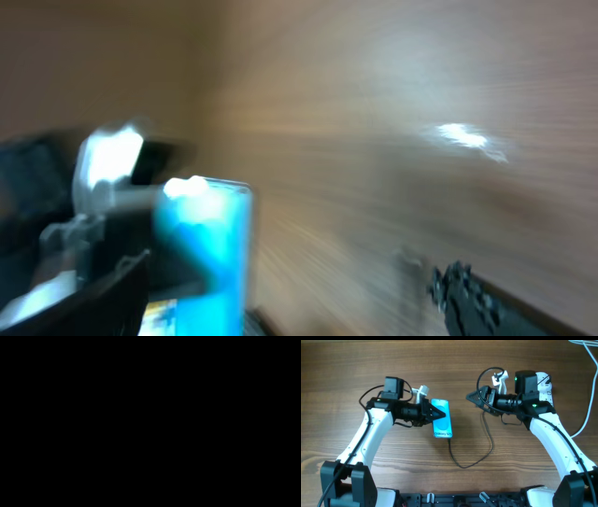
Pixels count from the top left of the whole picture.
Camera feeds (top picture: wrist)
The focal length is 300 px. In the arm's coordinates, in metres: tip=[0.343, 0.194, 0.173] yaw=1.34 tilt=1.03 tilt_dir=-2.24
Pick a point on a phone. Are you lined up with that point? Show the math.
Phone: pixel (208, 245)
Going straight down, the gripper lands at: (534, 211)
Error right in the image ≈ -0.100 m
Error up in the image ≈ -0.017 m
Image right, in the arm's axes = (cos(yaw), sin(yaw)) = (cos(1.34), sin(1.34)) = (0.229, 0.973)
Image up, in the arm's axes = (-sin(yaw), cos(yaw)) = (-0.973, 0.229)
Move = error right * image right + error up * image up = -0.100 * (0.229, 0.973) + (-0.017) * (-0.973, 0.229) = (-0.006, -0.101) m
Goal = tip + move = (0.343, 0.194) + (-0.006, -0.101) = (0.337, 0.093) m
Length of the move = sqrt((-0.006)^2 + (-0.101)^2) = 0.101 m
Lined up (within 0.02 m)? 0.101 >= 0.02, so no
